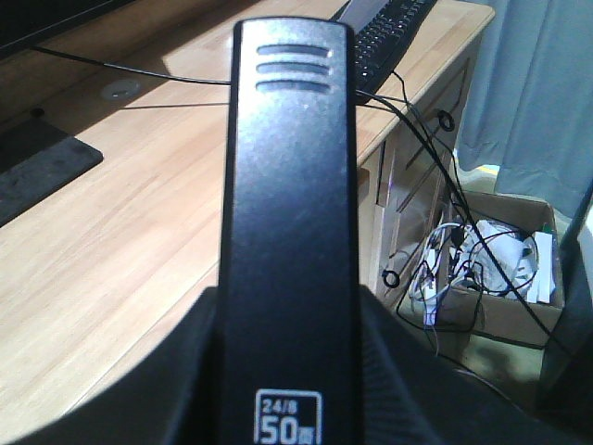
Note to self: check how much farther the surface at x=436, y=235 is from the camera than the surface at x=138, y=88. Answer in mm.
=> 557
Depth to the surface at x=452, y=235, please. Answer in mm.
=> 1256
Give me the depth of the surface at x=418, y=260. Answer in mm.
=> 1256
